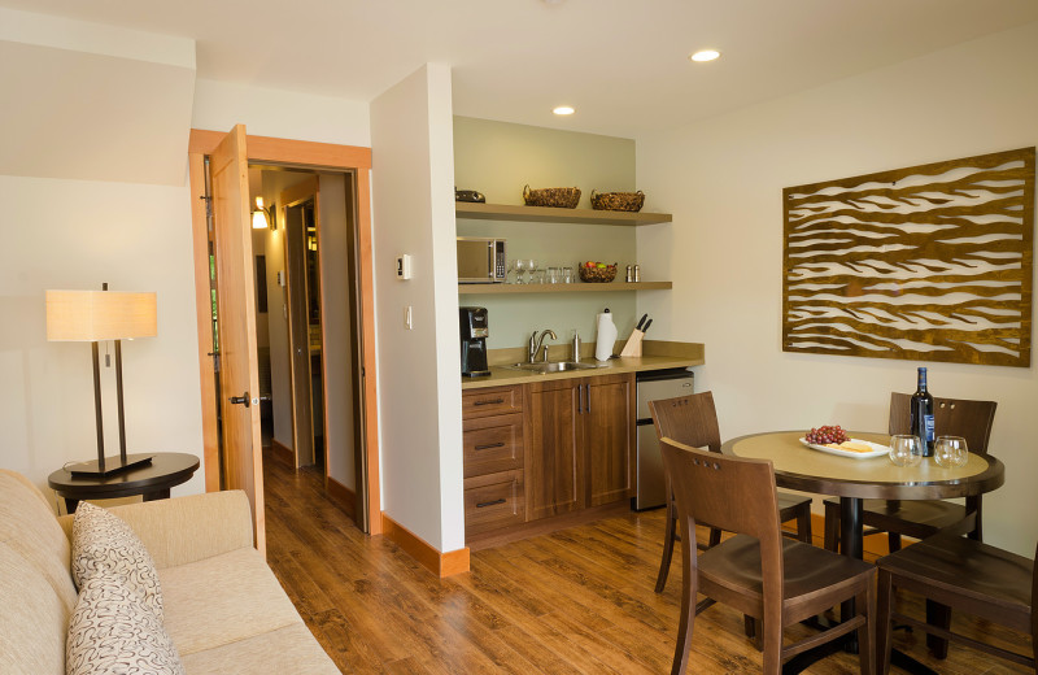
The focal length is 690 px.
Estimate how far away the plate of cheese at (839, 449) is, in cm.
254.7
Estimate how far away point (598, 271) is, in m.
4.539
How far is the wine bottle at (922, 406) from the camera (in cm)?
252.1
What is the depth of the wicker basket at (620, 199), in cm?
450.8
